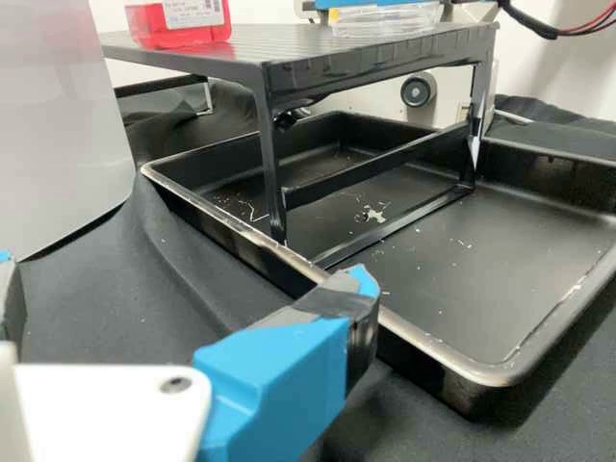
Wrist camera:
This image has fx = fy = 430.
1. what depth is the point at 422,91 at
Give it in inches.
21.4 inches.
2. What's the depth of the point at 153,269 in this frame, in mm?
334 millimeters.
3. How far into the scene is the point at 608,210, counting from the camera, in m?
0.361 meters.
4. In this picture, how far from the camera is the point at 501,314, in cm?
27.2 centimeters.
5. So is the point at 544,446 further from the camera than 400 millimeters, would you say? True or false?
False.
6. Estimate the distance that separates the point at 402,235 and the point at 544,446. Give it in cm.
19.1 centimeters.
